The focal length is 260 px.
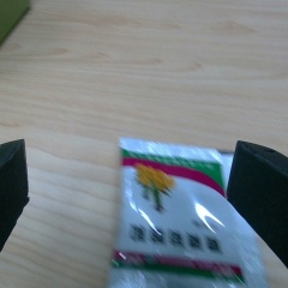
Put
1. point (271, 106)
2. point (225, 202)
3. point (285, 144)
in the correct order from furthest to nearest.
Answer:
1. point (271, 106)
2. point (285, 144)
3. point (225, 202)

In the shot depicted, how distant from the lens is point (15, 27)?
258 mm

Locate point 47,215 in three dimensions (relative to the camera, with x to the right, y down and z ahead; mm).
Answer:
(-53, 40, 138)

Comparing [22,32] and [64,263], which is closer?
[64,263]

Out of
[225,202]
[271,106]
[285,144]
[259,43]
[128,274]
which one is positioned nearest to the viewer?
[128,274]

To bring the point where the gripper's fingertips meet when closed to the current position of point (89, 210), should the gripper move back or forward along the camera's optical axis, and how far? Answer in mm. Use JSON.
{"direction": "forward", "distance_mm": 29}

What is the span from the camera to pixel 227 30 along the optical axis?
260 mm

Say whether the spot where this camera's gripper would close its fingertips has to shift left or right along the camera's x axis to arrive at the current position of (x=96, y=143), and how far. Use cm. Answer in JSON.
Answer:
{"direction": "left", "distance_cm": 2.2}

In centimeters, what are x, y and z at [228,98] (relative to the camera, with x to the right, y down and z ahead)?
(6.0, -3.3, 20.3)

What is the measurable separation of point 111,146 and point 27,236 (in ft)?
0.243

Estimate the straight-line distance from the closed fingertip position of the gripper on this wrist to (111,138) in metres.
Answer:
0.063

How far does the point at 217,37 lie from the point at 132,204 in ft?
0.618

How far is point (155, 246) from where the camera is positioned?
0.413 ft

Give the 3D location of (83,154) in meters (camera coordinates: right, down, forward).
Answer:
(-0.039, 0.007, 0.164)

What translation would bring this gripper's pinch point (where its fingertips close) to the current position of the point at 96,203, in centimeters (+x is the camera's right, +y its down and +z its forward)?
(-1.7, 2.7, 3.2)

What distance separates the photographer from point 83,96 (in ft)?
0.646

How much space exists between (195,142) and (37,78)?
5.35 inches

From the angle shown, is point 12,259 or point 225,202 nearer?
point 12,259

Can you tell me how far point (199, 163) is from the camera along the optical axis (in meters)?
0.160

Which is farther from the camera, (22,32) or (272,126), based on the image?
(22,32)

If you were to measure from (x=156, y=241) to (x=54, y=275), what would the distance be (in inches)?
2.04

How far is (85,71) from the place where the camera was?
0.216 m

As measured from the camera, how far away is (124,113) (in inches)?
7.42

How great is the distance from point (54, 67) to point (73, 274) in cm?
16.7

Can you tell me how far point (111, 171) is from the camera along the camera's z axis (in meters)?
0.159

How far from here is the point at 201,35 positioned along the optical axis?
0.255 metres
